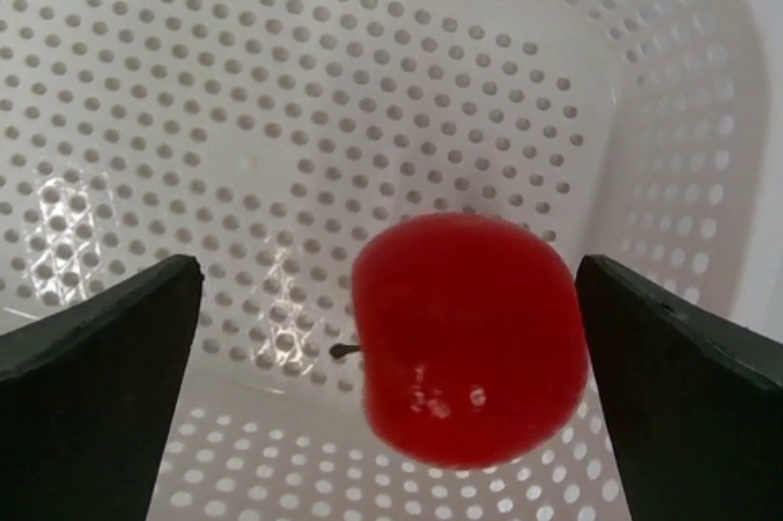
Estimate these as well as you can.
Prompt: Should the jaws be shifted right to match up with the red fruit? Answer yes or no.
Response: Yes.

